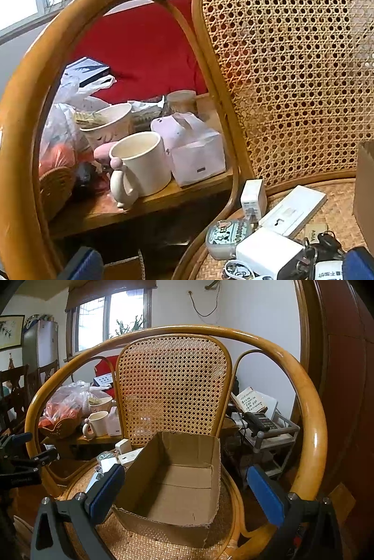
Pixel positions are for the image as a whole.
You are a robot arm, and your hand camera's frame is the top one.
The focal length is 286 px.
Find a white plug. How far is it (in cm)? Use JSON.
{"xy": [254, 198], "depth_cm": 38.0}
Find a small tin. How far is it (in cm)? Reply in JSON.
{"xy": [223, 237], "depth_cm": 34.7}
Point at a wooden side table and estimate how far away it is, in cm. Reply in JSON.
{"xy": [135, 202], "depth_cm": 48.8}
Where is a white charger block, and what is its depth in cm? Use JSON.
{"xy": [268, 250], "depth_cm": 31.1}
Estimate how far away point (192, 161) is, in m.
0.485
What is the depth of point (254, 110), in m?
0.406
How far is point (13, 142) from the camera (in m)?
0.151
